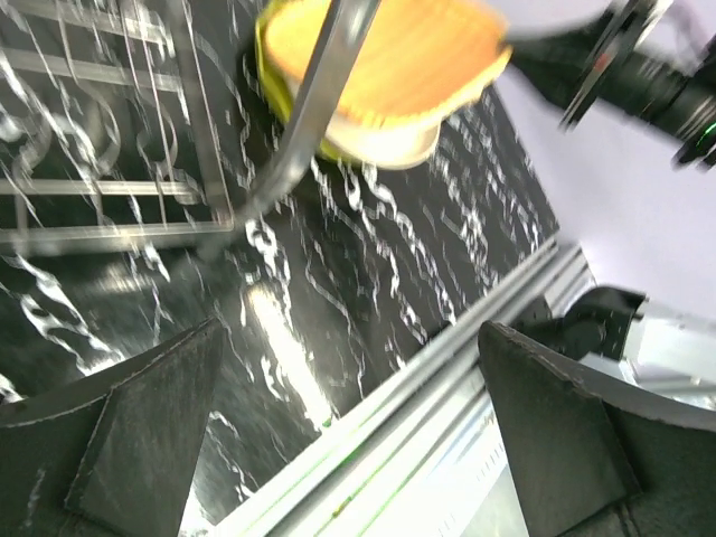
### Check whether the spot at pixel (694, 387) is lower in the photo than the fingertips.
Yes.

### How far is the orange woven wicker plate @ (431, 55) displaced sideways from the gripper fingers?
Right: 0.063 m.

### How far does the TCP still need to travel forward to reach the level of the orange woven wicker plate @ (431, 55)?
About 0.313 m.

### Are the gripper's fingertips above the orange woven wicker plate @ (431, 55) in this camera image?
No.

